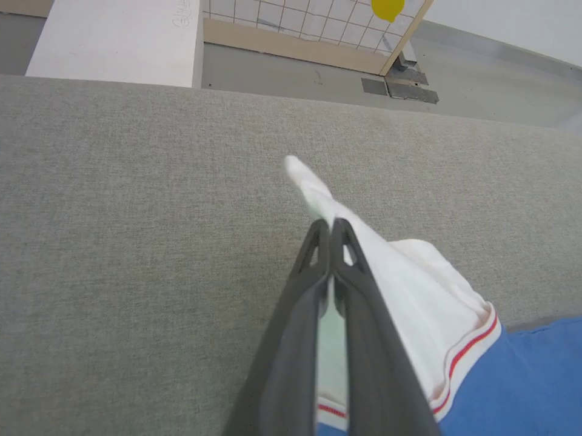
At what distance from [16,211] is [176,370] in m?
0.115

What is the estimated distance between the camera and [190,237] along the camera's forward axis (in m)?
0.171

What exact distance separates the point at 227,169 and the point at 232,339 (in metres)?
0.101

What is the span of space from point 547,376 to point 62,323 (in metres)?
0.295

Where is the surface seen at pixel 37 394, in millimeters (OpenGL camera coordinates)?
(-109, -76, -133)

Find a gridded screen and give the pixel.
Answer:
[297, 14]

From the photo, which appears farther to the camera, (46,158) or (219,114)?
(219,114)

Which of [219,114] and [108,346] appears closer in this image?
[108,346]

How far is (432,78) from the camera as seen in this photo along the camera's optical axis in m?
0.850

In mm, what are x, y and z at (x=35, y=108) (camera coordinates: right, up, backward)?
(-153, 66, -183)

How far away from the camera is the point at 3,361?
0.442 ft

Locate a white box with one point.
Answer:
(115, 42)

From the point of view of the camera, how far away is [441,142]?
25.4 cm

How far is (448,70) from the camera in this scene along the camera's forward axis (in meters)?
0.880

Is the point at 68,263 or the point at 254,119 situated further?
the point at 254,119

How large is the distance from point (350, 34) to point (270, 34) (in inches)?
7.45

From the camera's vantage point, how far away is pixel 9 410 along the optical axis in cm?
12.9

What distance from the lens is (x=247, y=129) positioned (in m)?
0.210

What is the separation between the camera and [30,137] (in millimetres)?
175
